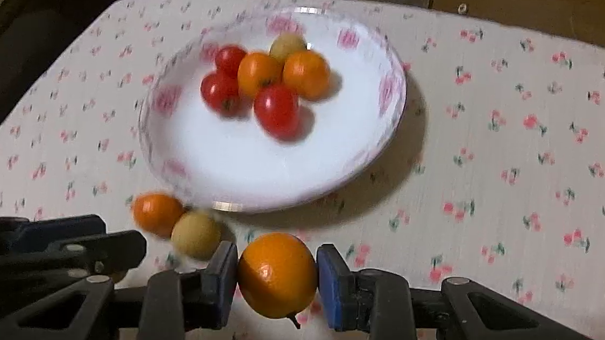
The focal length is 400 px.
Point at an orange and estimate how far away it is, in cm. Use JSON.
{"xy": [277, 274], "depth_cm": 13.2}
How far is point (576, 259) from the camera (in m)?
0.18
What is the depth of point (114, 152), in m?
0.31
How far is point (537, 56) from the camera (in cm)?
26.9
